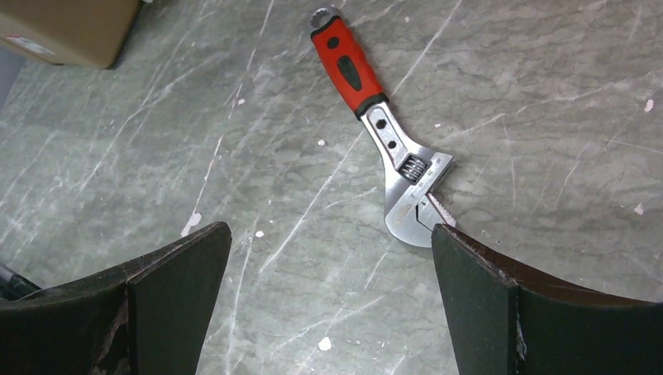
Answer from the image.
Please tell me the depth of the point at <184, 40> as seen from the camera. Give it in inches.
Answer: Approximately 17.4 inches.
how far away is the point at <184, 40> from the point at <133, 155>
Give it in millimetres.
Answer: Approximately 154 millimetres.
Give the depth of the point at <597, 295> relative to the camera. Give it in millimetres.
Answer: Approximately 74 millimetres.
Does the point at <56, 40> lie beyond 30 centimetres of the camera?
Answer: Yes.
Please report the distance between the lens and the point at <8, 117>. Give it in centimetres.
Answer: Approximately 58.7 centimetres.
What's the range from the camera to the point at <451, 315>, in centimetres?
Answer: Approximately 12.3 centimetres.
